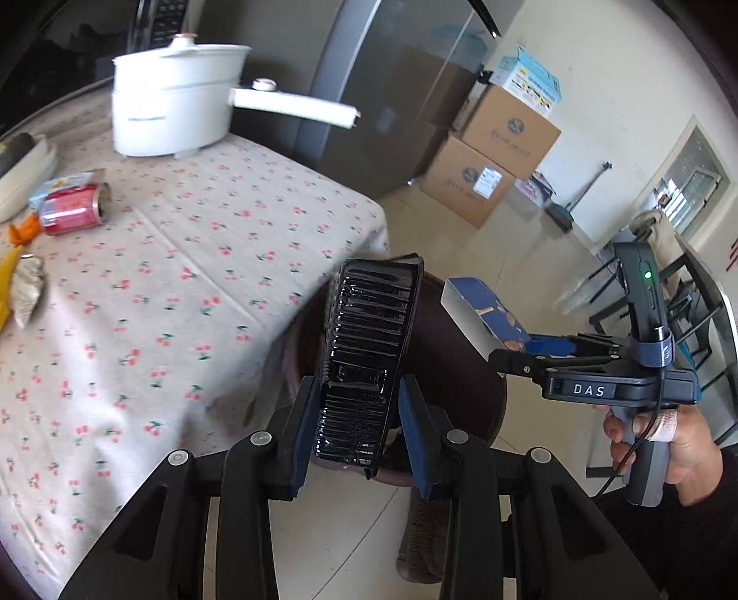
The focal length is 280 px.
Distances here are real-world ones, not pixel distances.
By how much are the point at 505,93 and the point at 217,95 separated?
0.993 meters

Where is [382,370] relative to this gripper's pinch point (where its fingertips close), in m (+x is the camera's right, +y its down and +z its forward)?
(0.009, -0.010, -0.015)

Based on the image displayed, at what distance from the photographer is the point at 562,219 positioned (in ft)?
6.046

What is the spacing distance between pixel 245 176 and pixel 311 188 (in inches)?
3.64

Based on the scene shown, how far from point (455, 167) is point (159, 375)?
117.9 cm

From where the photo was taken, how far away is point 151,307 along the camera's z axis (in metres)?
0.177

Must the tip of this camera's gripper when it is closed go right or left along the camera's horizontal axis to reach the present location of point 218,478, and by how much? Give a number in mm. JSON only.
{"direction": "left", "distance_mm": 40}

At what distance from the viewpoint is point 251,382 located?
0.712 feet

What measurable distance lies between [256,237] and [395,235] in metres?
0.663

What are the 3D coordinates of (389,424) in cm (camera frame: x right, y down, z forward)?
(1.3, 5.2, 12.2)

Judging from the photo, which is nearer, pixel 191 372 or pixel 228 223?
pixel 191 372

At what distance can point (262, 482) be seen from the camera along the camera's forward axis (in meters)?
0.061

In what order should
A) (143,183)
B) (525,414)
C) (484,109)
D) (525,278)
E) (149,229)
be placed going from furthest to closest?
1. (525,278)
2. (484,109)
3. (525,414)
4. (143,183)
5. (149,229)

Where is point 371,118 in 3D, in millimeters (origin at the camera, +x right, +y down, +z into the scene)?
(25, -434, 529)

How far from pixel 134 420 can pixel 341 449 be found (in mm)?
135

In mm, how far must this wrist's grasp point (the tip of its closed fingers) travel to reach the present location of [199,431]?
133

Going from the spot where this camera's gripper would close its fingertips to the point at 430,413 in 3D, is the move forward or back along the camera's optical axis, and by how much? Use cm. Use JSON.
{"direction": "back", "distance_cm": 4.2}

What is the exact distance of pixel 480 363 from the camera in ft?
1.141

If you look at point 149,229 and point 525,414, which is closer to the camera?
point 149,229

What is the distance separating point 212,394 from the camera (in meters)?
0.167

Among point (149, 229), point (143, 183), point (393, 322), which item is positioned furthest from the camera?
point (143, 183)

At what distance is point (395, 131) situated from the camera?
2.196 feet

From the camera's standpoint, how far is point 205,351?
0.175 m

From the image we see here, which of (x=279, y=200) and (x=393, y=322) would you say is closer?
(x=393, y=322)

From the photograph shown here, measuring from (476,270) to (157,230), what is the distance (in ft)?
3.107

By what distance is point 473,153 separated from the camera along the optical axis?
92.6 cm

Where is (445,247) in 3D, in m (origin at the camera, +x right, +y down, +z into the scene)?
(0.297, -0.226, 0.949)
